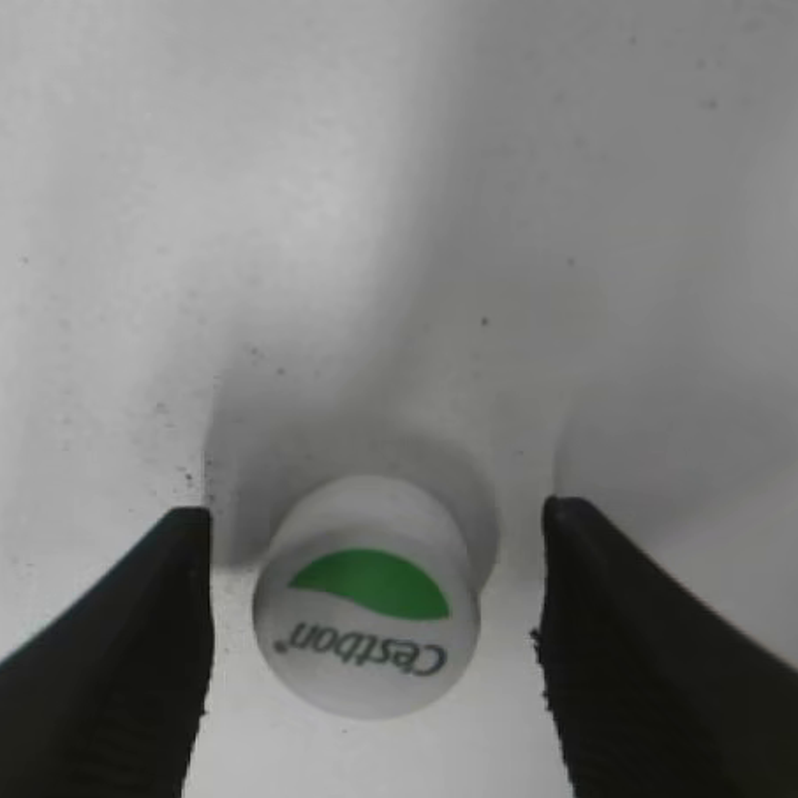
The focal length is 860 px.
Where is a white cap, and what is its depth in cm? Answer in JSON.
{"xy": [367, 617], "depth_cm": 11.4}
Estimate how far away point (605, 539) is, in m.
0.104
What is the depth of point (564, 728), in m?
0.109
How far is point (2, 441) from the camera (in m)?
0.126
